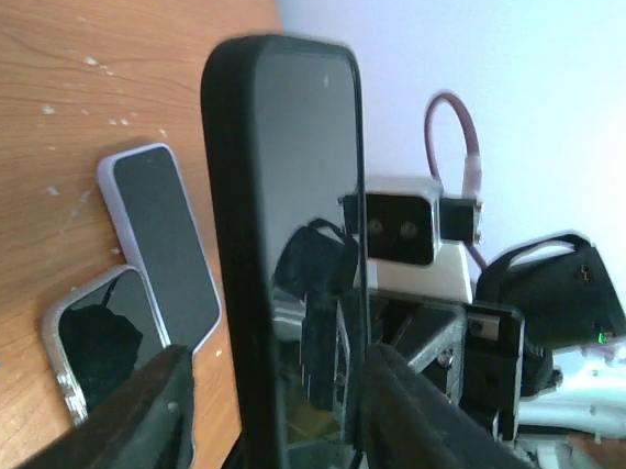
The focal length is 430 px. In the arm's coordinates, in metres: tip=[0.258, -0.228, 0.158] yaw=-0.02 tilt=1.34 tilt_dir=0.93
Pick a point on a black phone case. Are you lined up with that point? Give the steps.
Black phone case: pixel (228, 115)
Spot straight below the gripper: (257, 371)
Offset right in the picture ~ -0.036 m
Offset up in the picture ~ 0.042 m
Picture right, in the arm's axes = (cos(yaw), sin(yaw)) = (cos(-0.02), sin(-0.02)) = (1.000, -0.020)
Picture up, in the arm's axes = (-sin(yaw), cos(yaw)) = (0.020, 1.000)
Move = offset right * picture right + offset up * picture up = -0.036 * (1.000, -0.020) + 0.042 * (0.020, 1.000) = (-0.035, 0.043) m
New position = tip + move = (0.258, -0.228) + (-0.035, 0.043) = (0.223, -0.185) m
Distance to move = sqrt((-0.035)**2 + 0.043**2) = 0.055 m
Lined up (within 0.02 m)? 0.055 >= 0.02, so no
